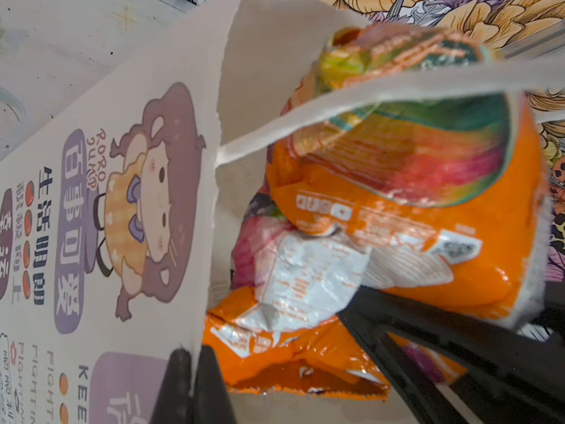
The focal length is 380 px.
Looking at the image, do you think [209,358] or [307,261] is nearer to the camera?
[209,358]

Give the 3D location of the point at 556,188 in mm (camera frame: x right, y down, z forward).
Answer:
(416, -44, 717)

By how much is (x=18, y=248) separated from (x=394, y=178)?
0.733 feet

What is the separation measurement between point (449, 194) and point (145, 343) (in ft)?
0.305

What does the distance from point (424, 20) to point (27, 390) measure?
68.5cm

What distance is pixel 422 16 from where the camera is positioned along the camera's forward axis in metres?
0.630

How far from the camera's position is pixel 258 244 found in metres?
0.118

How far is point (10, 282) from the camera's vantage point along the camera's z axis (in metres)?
0.224

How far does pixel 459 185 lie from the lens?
110 mm

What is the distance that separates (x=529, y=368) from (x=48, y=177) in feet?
0.664

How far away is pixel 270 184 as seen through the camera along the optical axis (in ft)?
0.391

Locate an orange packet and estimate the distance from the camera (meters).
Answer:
[409, 205], 0.109 meters

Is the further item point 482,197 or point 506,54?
point 506,54

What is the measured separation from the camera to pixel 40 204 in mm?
188

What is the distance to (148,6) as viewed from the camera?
433 mm

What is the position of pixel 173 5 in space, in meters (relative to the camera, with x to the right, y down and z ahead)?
(-0.151, -0.270, 0.482)

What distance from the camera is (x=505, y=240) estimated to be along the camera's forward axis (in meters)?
0.119

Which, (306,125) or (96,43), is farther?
(96,43)
